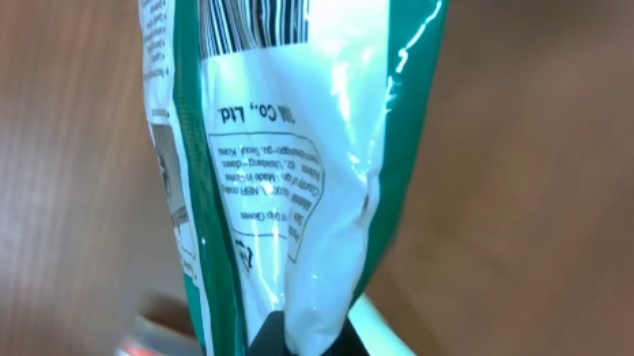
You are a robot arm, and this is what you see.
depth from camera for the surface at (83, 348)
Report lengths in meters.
0.308m

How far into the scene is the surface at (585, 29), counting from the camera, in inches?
9.2in

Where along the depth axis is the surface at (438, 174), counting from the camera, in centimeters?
26.2cm

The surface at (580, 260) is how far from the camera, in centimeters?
28.3cm

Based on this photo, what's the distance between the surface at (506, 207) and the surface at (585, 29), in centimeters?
10.6cm

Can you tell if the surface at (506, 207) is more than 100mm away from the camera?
Yes

